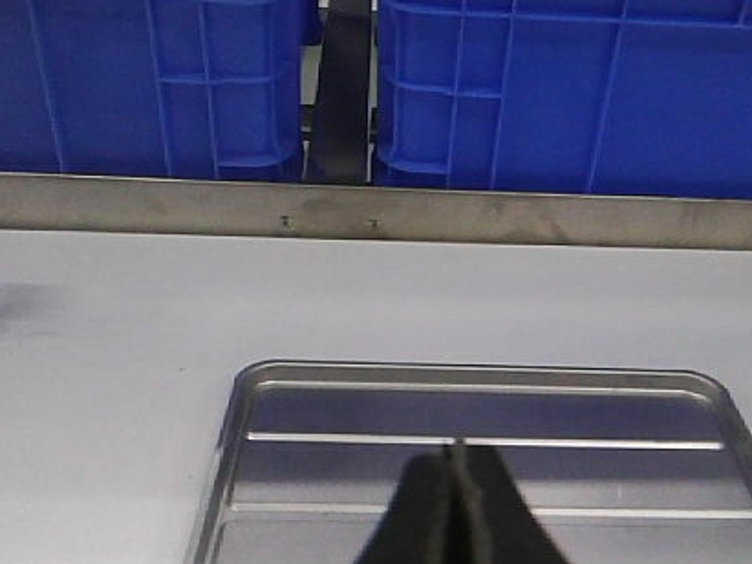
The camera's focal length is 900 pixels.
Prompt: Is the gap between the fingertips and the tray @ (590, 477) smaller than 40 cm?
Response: yes

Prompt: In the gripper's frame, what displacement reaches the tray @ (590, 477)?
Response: right 6.2 cm, down 15.0 cm, forward 23.8 cm

